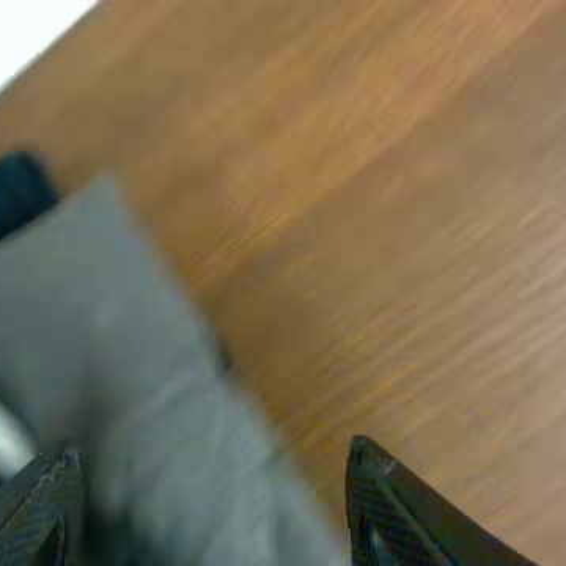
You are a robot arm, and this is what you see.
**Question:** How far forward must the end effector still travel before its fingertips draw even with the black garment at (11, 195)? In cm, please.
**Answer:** 15.5 cm

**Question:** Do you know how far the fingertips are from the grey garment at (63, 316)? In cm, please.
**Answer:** 9.0 cm

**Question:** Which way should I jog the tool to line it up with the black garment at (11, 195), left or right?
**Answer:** left

